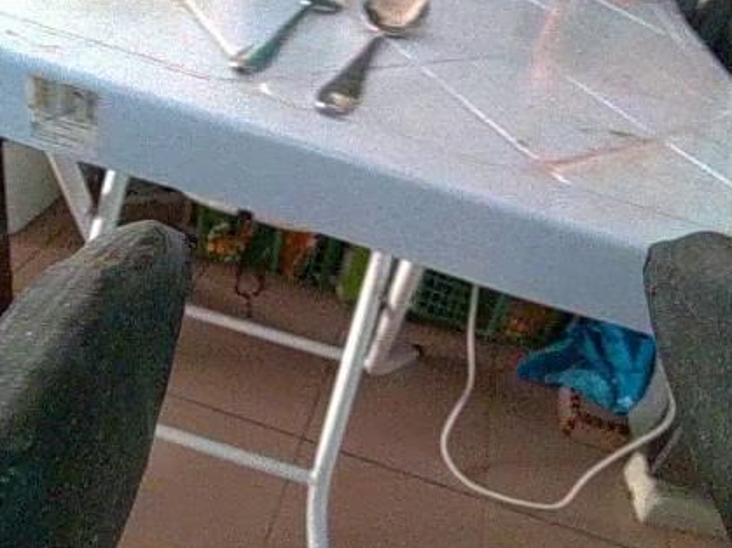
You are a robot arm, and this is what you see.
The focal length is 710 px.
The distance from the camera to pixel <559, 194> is 12.1 inches.
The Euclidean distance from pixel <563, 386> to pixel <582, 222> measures 39.5 inches.
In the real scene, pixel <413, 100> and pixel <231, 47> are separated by 3.8 inches, point to point.
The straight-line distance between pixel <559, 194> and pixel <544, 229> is 1.0 inches.
